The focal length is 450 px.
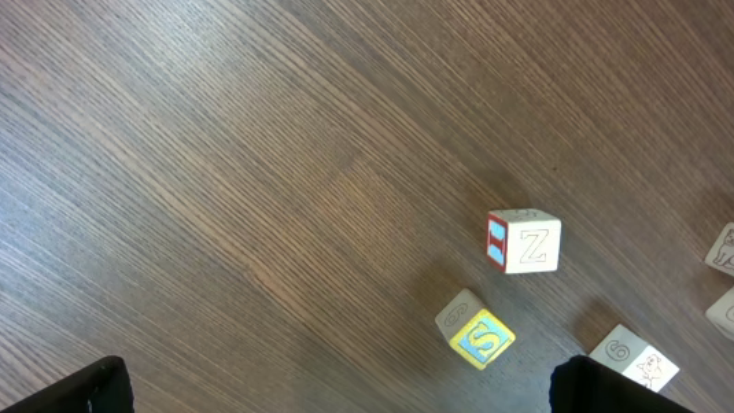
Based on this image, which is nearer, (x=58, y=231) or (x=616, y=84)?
(x=58, y=231)

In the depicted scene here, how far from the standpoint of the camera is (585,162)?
273 millimetres

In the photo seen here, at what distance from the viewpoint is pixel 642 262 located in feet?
0.959

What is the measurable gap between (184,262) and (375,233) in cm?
11.4

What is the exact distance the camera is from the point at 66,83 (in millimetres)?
230

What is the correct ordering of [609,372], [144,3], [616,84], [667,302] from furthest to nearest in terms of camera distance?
[667,302], [616,84], [144,3], [609,372]

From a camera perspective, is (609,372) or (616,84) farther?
(616,84)

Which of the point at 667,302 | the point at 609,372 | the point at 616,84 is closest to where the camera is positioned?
the point at 609,372

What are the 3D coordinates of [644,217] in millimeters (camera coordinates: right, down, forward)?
(174, 7, 286)

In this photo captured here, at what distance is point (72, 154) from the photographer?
0.237 metres

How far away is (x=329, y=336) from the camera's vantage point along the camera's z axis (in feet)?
0.907

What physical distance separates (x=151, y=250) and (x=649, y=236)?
12.10 inches

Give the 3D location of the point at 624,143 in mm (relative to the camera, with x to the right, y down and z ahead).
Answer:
(155, -38, 274)

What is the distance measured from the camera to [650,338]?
1.000ft

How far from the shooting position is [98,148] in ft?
0.780

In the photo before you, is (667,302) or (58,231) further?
(667,302)

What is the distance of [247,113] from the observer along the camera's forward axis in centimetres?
24.4

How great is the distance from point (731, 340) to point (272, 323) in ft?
1.031

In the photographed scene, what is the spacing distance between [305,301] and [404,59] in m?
0.152

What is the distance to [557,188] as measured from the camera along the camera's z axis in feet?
0.901

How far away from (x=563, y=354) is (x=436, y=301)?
3.87 inches

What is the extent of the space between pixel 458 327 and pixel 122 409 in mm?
199

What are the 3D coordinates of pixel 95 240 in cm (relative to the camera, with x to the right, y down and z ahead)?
(-15.6, 2.0, 24.7)
